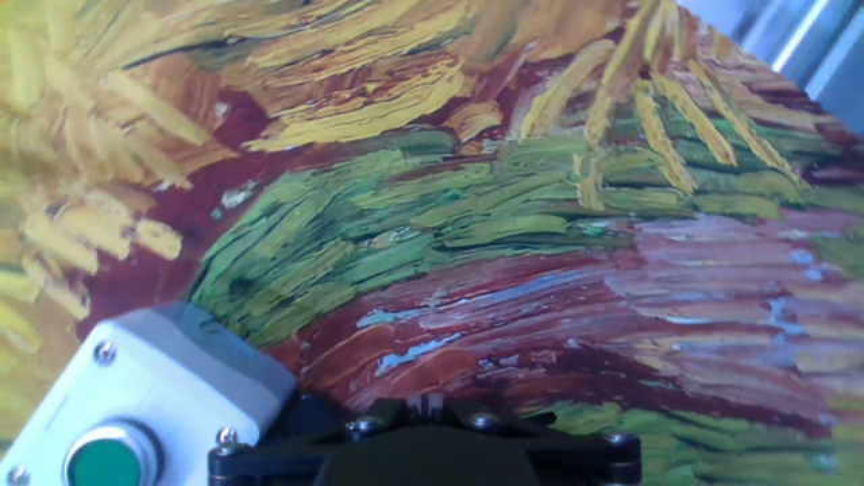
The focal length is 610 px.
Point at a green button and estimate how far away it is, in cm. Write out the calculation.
Location: (103, 465)
Edge pixels: (70, 463), (138, 463)
Apparent span = 138 - 70 = 68 px
Actual span ≈ 2.2 cm
Depth = focal length × actual span / apparent span = 610 × 2.2 / 68 = 19.7 cm
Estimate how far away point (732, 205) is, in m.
0.29
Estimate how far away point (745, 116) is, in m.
0.29
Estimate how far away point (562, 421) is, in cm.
29.1
